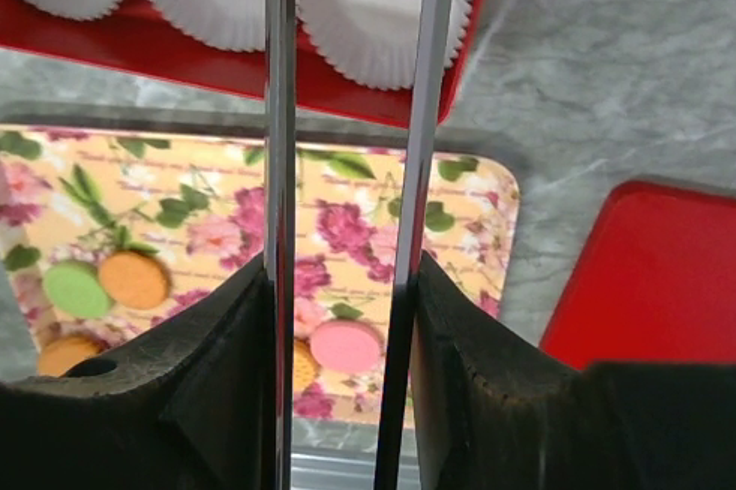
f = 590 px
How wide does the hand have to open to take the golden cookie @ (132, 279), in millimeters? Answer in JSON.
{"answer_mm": 44}
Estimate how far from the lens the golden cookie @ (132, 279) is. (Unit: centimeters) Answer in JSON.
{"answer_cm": 35.5}
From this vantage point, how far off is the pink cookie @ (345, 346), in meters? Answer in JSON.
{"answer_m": 0.369}
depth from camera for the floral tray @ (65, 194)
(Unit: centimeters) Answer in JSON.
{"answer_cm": 33.7}
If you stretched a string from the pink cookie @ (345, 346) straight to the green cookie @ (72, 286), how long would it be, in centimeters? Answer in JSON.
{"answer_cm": 17.5}
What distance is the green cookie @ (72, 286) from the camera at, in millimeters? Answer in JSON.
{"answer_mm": 366}
